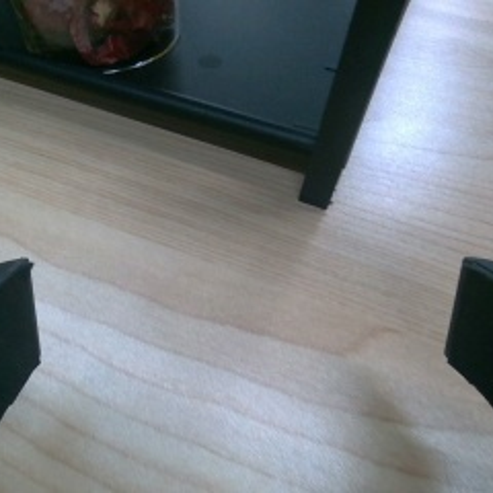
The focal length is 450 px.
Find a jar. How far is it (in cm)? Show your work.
Position in the image: (116, 33)
Opposite edges: (25, 36), (175, 36)
Size in the image = 175 − 25 = 150 px
True size ≈ 5.8 cm
Depth = focal length × true size / size in the image = 450 × 5.8 / 150 = 17.4 cm
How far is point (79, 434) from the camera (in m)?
0.10
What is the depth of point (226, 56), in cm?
17.9
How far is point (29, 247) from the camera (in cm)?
13.5
